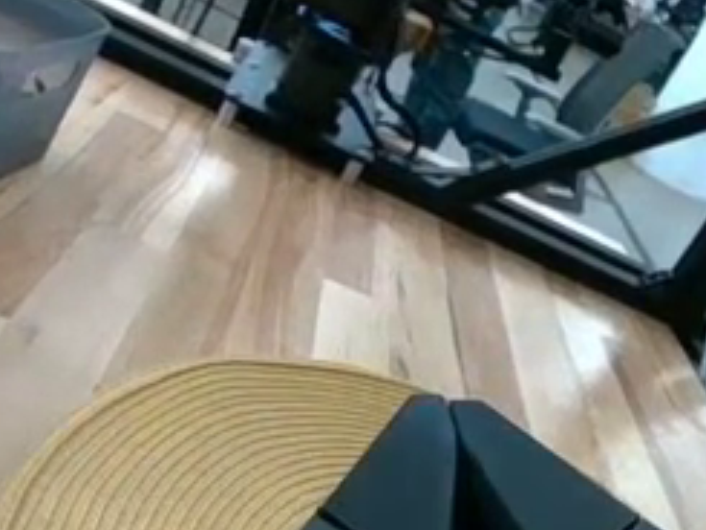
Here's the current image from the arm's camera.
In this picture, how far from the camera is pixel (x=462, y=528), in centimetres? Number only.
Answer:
8.6
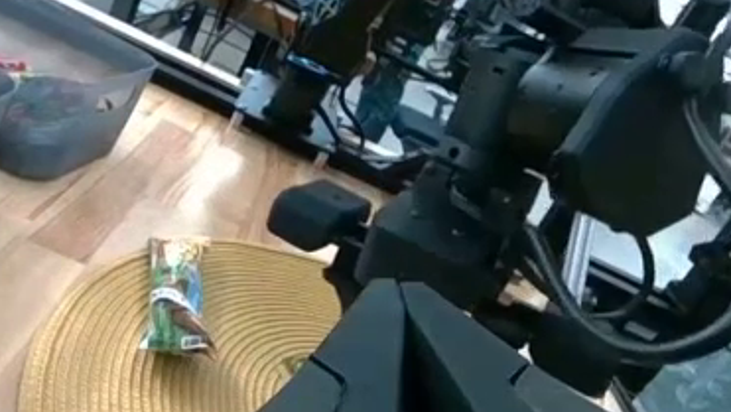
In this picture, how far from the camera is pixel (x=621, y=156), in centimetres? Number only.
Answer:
24.2
